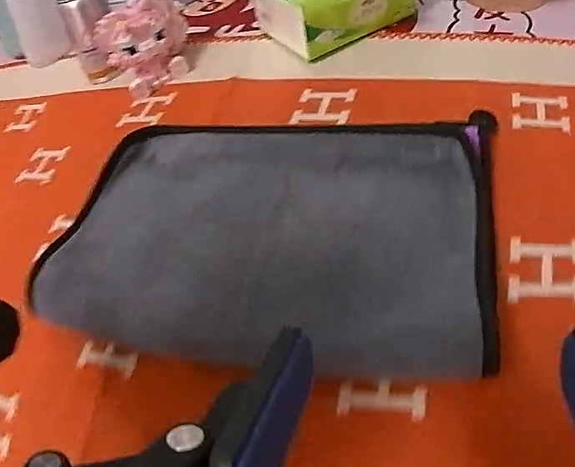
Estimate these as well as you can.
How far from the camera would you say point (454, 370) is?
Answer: That's 0.239 m.
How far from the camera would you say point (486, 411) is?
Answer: That's 0.236 m.
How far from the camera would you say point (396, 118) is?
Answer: That's 0.381 m.
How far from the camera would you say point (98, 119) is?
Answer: That's 0.473 m.
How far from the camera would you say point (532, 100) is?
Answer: That's 0.364 m.
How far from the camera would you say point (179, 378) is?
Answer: That's 0.289 m.
